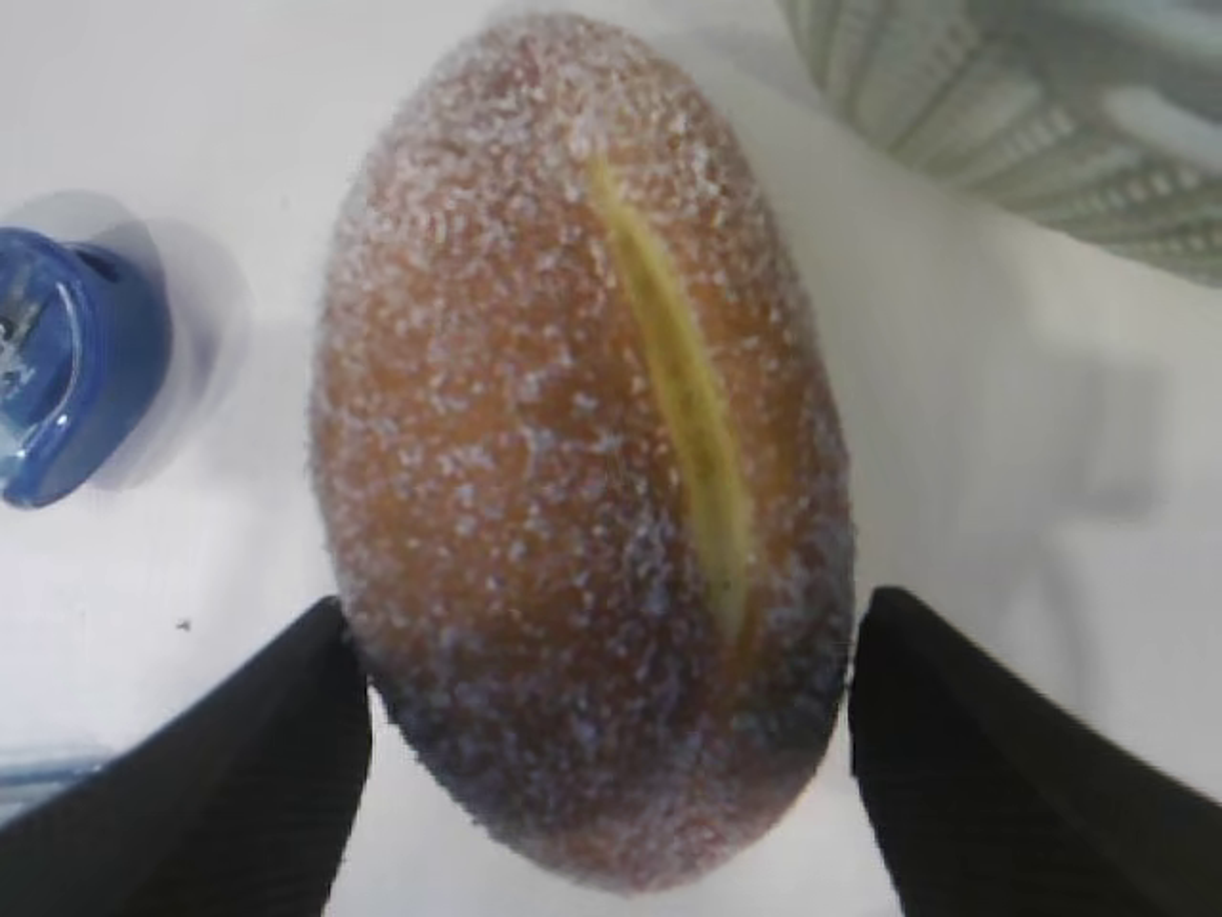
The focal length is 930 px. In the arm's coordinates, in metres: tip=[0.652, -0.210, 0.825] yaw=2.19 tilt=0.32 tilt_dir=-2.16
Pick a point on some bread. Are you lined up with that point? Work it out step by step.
Bread: pixel (575, 440)
Spot straight below the gripper: (604, 618)
Error right in the picture ≈ -0.001 m
Error up in the picture ≈ 0.026 m
Picture right, in the arm's axes = (cos(yaw), sin(yaw)) = (cos(2.19), sin(2.19)) = (-0.580, 0.814)
Picture up, in the arm's axes = (-sin(yaw), cos(yaw)) = (-0.814, -0.580)
Move = error right × picture right + error up × picture up = -0.001 × (-0.580, 0.814) + 0.026 × (-0.814, -0.580) = (-0.021, -0.016) m
Goal = tip + move = (0.652, -0.210) + (-0.021, -0.016) = (0.631, -0.226) m
Length of the move = √((-0.021)² + (-0.016)²) = 0.026 m
Lined up (within 0.02 m)? 0.026 ≥ 0.02, so no
